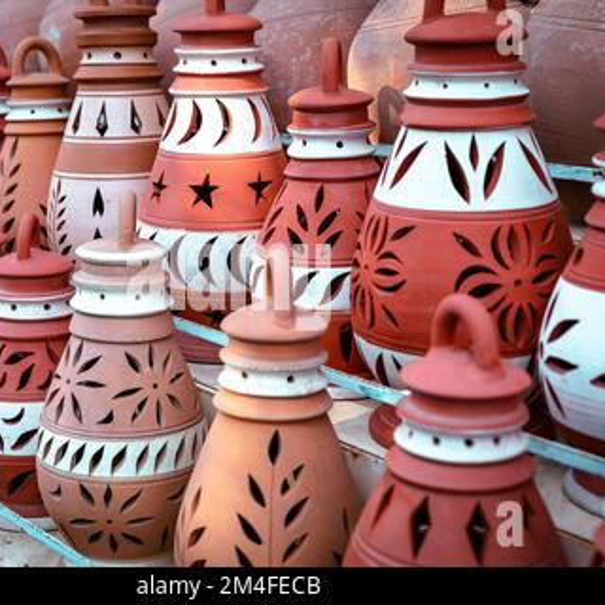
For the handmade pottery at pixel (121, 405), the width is 0.16 meters.
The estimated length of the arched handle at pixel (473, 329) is 0.07 meters.
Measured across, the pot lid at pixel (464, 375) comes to 0.12 meters.
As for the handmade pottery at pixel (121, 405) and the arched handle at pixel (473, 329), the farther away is the handmade pottery.
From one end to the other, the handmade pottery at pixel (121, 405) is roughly 0.39 meters.
